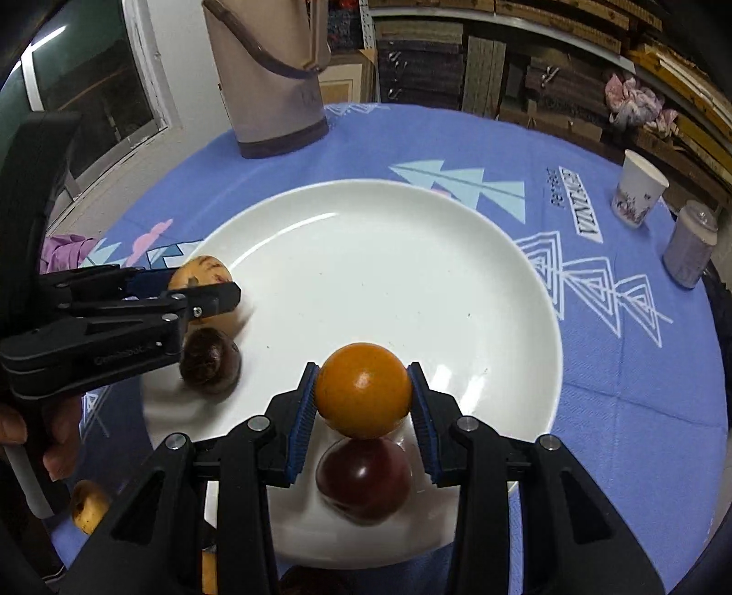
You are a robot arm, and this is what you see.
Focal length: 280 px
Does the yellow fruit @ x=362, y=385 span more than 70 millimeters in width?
No.
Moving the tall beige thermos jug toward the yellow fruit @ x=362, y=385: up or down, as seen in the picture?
Down.
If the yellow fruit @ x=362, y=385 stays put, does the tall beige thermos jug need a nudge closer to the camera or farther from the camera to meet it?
Closer.
